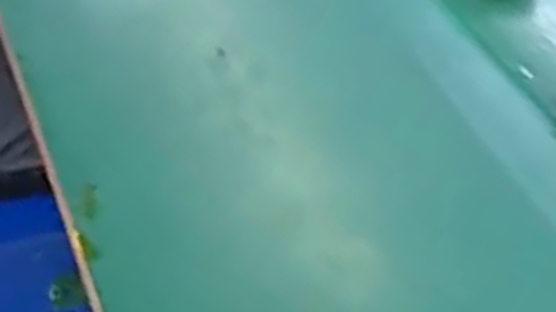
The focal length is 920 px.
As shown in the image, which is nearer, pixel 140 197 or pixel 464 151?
pixel 140 197

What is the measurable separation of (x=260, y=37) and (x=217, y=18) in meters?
0.034

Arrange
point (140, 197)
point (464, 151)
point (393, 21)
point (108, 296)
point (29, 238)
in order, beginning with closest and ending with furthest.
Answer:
point (108, 296), point (140, 197), point (464, 151), point (393, 21), point (29, 238)

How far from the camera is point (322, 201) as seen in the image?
0.536 meters

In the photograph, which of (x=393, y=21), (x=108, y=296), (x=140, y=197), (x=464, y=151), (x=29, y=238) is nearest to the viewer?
(x=108, y=296)

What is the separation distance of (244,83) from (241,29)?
2.03 inches

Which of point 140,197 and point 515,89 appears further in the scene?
point 515,89

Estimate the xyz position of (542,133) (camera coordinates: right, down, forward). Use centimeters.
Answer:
(16.5, -1.4, 58.1)

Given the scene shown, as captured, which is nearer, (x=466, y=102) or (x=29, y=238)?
(x=466, y=102)

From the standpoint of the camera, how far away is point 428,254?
514 mm

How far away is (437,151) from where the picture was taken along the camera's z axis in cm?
57.3

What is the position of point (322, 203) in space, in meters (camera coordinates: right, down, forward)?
(0.026, 0.028, 0.536)

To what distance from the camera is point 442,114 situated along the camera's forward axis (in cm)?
59.4

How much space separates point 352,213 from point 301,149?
0.055 metres

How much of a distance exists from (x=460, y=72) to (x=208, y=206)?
21.0 cm

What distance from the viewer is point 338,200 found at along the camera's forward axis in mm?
539

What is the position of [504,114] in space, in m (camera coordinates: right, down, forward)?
(0.145, -0.027, 0.593)

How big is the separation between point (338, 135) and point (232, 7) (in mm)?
135

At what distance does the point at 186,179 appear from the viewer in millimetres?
528

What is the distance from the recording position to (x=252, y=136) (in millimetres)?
564

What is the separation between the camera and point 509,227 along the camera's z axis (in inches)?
20.87

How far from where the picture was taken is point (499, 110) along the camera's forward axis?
596 mm
